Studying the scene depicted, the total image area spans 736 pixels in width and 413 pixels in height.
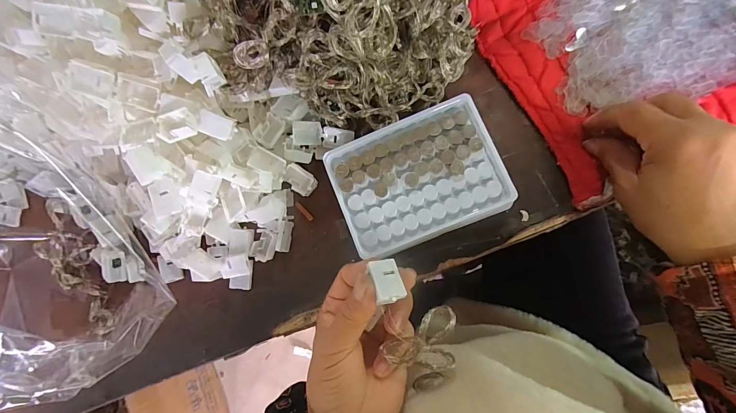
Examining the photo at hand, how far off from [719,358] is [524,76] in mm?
241

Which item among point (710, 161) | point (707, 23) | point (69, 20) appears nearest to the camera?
point (710, 161)

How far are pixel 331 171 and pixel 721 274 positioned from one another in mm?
259

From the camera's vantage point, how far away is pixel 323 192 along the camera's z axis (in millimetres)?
318

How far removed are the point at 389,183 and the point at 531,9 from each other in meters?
0.21

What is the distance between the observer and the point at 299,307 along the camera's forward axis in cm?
30.9

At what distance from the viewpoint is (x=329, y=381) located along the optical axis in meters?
0.22

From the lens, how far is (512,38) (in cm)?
31.0

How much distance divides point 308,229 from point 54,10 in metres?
0.23

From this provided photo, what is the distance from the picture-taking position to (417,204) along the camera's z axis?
0.28 metres

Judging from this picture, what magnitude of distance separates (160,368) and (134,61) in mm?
265

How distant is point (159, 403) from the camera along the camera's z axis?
0.81 m

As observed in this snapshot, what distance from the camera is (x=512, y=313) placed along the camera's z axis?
1.336 ft

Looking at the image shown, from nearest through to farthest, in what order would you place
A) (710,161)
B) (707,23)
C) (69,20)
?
(710,161), (69,20), (707,23)

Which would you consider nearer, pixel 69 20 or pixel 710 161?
pixel 710 161

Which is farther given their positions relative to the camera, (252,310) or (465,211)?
(252,310)

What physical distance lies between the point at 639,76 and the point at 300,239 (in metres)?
0.32

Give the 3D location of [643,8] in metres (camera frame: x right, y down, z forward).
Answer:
(0.227, -0.164, 0.289)

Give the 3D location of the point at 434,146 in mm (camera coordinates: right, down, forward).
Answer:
(53, -48, 279)

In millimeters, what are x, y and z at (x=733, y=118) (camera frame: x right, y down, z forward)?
(290, -70, 278)

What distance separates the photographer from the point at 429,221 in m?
0.28

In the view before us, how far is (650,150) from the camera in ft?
0.74

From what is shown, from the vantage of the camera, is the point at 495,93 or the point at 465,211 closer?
the point at 465,211
